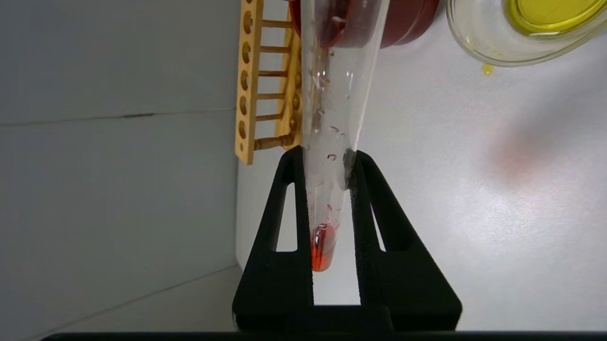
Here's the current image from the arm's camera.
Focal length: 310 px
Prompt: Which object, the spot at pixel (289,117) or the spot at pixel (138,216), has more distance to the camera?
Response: the spot at pixel (138,216)

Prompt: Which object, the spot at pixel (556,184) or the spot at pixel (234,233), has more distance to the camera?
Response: the spot at pixel (234,233)

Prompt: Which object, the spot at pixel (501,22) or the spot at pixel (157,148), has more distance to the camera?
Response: the spot at pixel (157,148)

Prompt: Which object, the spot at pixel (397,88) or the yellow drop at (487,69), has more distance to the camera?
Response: the spot at pixel (397,88)

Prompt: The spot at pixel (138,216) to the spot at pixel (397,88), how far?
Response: 53.0 centimetres

